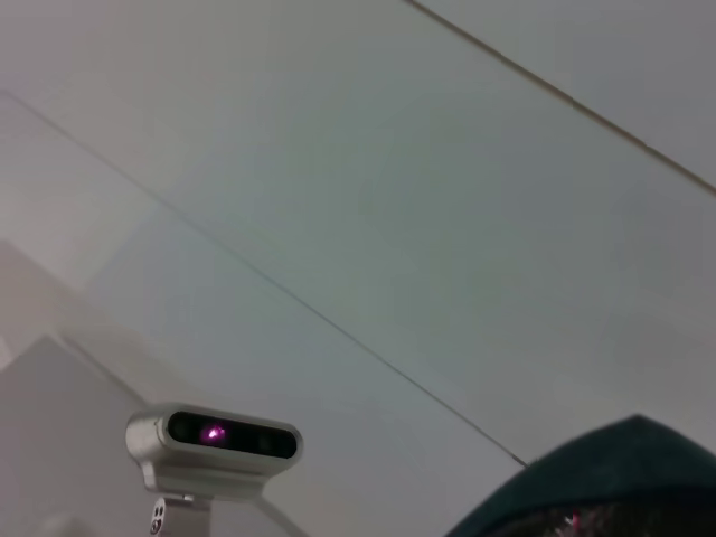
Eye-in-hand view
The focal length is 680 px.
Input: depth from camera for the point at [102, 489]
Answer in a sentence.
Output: Measured from the camera, the point at [102, 489] is 1315 millimeters away.
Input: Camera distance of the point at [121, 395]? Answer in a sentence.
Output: The range from the camera to the point at [121, 395] is 1397 millimeters.
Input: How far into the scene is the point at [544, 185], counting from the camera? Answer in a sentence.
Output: Seen from the camera, the point at [544, 185] lies at a depth of 420 millimeters.
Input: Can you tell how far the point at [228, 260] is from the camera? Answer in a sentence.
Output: The distance from the camera to the point at [228, 260] is 711 millimeters.
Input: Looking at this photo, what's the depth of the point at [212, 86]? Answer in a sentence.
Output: The depth of the point at [212, 86] is 547 millimeters.
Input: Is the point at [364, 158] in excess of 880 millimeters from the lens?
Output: no
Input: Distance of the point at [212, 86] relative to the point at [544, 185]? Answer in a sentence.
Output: Taking depth into account, the point at [544, 185] and the point at [212, 86] are 283 millimeters apart.
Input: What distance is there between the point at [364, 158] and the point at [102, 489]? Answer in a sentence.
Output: In the real scene, the point at [364, 158] and the point at [102, 489] are separated by 1085 millimeters, point to point.
